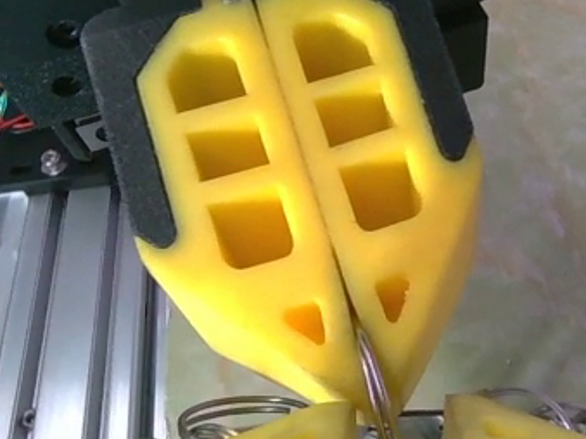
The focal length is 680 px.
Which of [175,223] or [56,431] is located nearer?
[175,223]

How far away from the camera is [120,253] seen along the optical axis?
0.349 m

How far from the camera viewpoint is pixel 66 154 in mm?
376

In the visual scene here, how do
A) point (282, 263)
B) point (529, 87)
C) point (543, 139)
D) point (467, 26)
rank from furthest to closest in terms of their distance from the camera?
point (529, 87) → point (543, 139) → point (467, 26) → point (282, 263)

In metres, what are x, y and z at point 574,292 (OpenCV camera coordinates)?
(0.130, 0.034, 0.299)

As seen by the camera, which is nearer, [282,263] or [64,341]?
[282,263]

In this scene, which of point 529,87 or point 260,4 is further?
point 529,87

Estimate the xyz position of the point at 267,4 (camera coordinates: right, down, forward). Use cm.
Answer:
(-0.4, -3.3, 10.3)

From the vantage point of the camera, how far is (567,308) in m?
0.295

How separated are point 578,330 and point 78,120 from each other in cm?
23.2

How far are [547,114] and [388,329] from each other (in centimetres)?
31.1

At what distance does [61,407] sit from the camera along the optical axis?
304 millimetres

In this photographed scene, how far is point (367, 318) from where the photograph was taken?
0.306 feet

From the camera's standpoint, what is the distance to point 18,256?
35.2 centimetres

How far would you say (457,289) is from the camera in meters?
0.101

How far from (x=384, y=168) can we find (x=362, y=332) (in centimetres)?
2.4

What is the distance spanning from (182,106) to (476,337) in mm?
225

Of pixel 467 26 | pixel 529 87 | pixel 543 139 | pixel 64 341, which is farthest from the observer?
pixel 529 87

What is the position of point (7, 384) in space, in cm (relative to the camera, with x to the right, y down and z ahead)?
(-12.1, 7.0, 31.3)

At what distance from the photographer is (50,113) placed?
0.466 ft

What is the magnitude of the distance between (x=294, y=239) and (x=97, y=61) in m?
0.040

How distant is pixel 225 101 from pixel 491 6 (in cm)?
37.7

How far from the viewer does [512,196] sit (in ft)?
1.100
